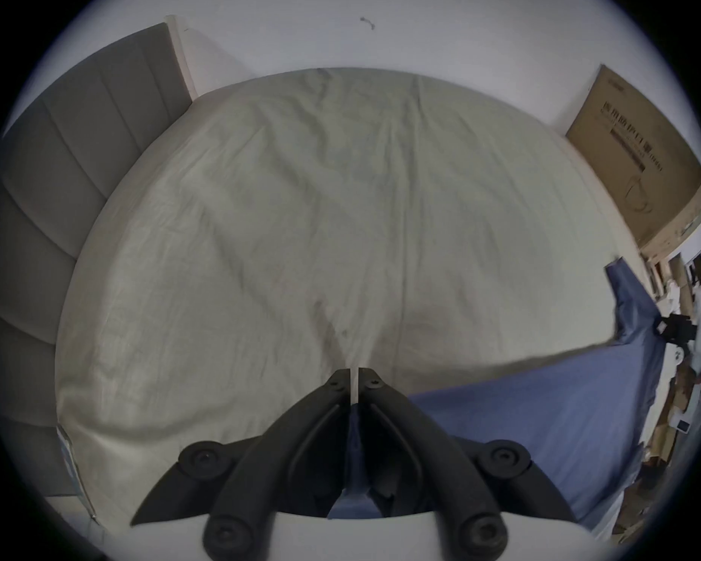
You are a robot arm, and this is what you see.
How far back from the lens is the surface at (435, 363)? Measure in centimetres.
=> Approx. 13.5 cm
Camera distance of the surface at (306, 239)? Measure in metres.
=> Approx. 0.170 m
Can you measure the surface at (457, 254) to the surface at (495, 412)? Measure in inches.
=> Approx. 5.3 in
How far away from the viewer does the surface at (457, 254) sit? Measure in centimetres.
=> Approx. 16.9 cm
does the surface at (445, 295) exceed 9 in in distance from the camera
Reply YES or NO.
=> NO
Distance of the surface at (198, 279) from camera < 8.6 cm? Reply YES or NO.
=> NO
